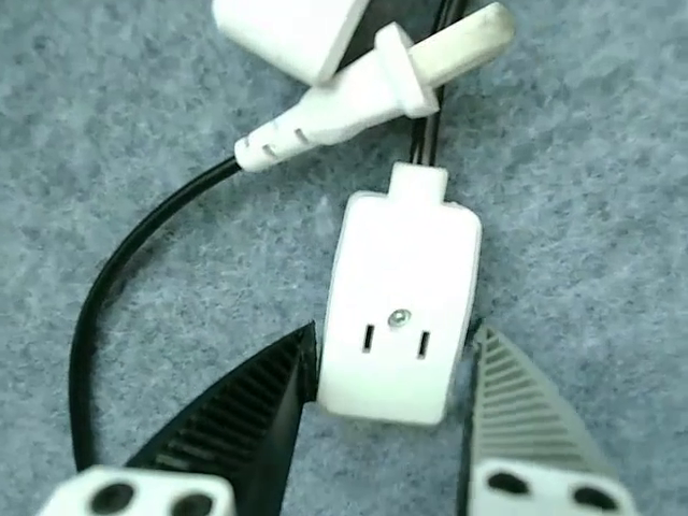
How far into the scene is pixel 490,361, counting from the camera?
10.5 centimeters
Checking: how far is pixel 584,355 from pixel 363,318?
6.4 centimeters
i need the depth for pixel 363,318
10.6 centimeters
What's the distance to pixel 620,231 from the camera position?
11.4 centimeters
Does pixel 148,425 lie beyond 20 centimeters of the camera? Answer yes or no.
no
